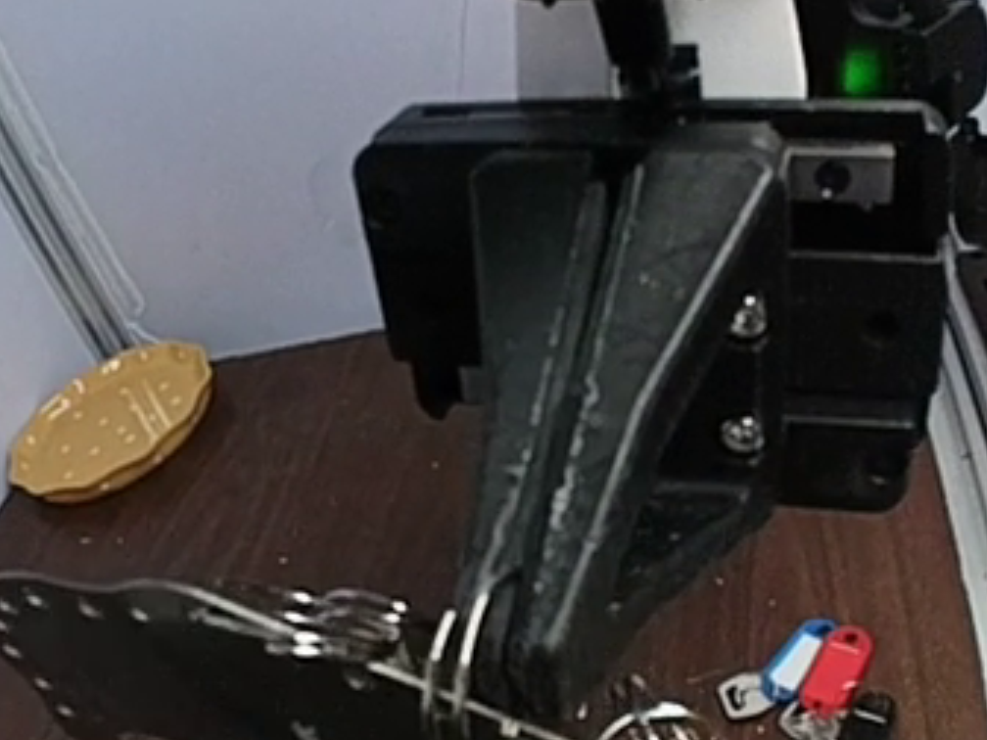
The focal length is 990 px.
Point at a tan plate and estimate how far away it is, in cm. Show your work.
Position in the image: (130, 412)
Edge pixels: (21, 486), (207, 362)
Apparent size = √((207 − 21)² + (486 − 362)²) = 224 px
Physical size ≈ 19.0 cm
Distance from the camera = focal length × physical size / apparent size = 990 × 19.0 / 224 = 84.0 cm
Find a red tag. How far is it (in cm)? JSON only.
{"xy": [841, 665], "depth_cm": 38.0}
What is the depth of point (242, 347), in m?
0.93
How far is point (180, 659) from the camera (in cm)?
10.9
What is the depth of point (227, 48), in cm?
75.4
